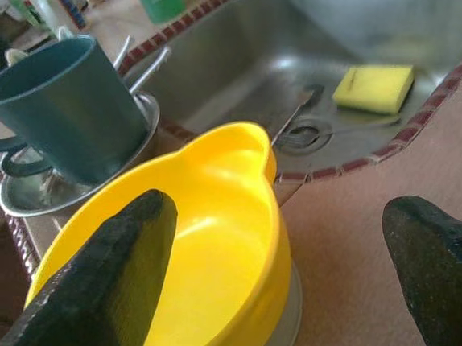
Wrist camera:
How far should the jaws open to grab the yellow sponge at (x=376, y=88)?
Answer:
0.100 m.
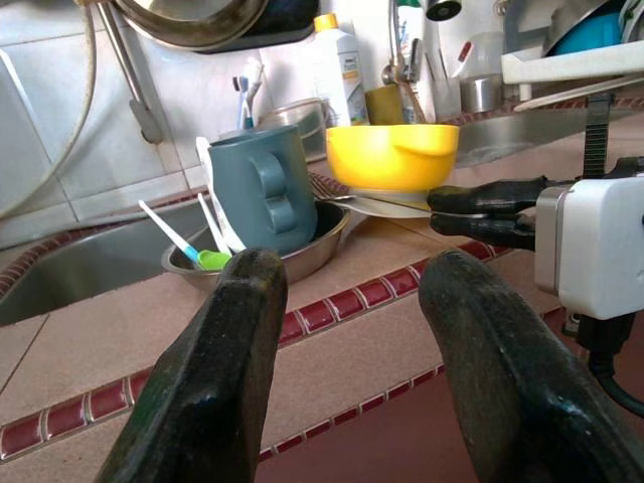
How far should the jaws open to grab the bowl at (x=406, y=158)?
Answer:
0.046 m.
